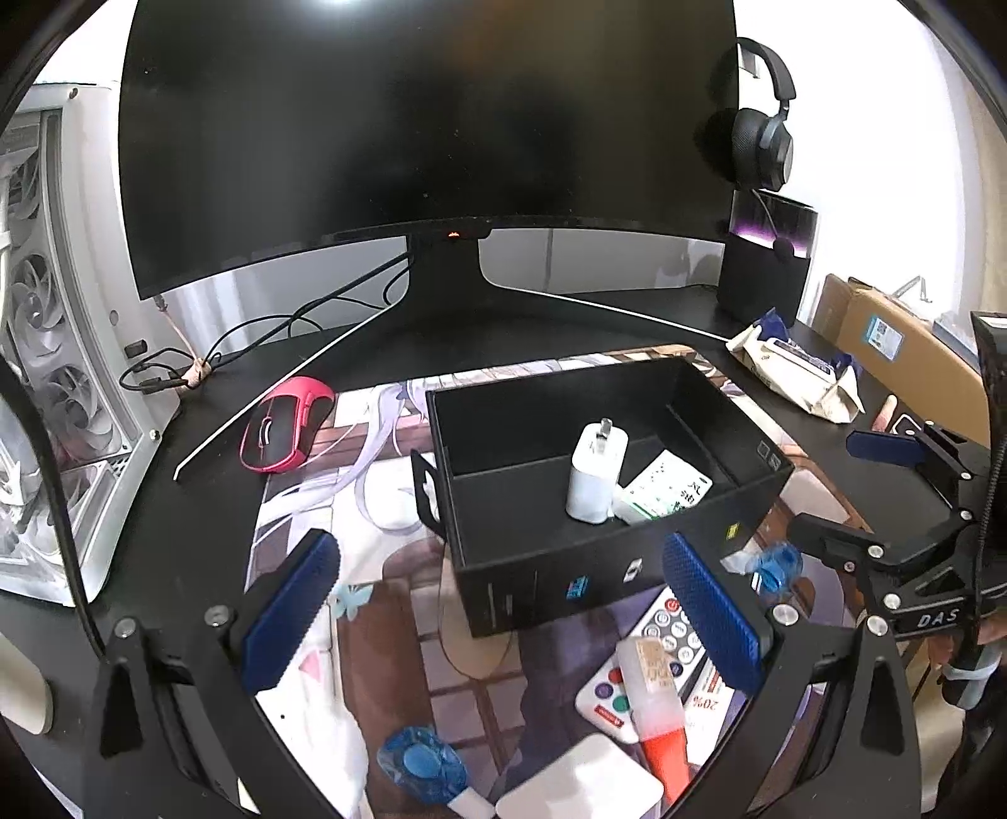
**Question:** From the camera's view, can you rule out the pink mouse being to the left of the white remote?
**Answer:** no

**Question:** From the viewpoint of someone facing the lens, which side is the monitor on when compared to the white charger, left or right?
**Answer:** right

**Question:** If the camera image were flipped horizontally, on which side of the white remote would the monitor appear, right or left?
**Answer:** right

**Question:** Consider two claims. First: the white remote is farther from the lens than the monitor. Second: the monitor is farther from the lens than the white remote. Which one is correct, the first claim or the second claim?
**Answer:** the second claim

**Question:** Passing an item from the spot of the white charger to the spot of the pink mouse, which image direction does it move: right or left?
**Answer:** left

**Question:** If you rotated this photo by 180 degrees, would the white remote be the higher of the two, compared with the monitor?
**Answer:** yes

